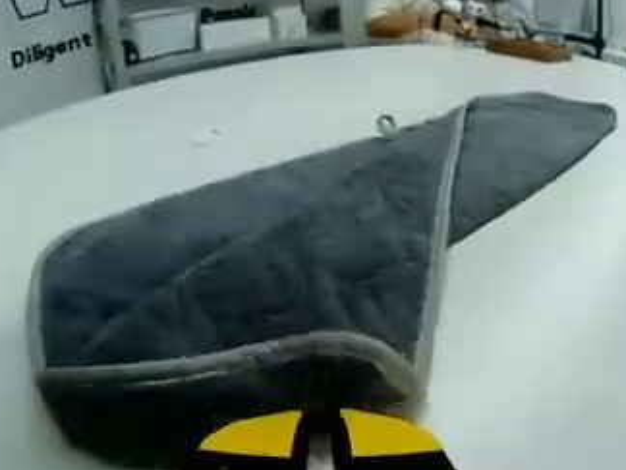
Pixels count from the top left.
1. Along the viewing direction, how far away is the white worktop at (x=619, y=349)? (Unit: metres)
0.15m
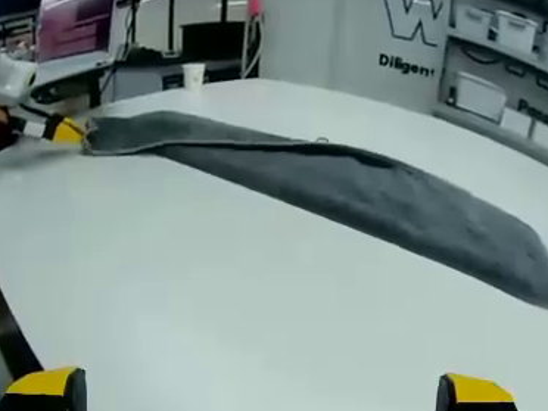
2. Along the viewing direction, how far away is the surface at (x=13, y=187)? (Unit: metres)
0.32m
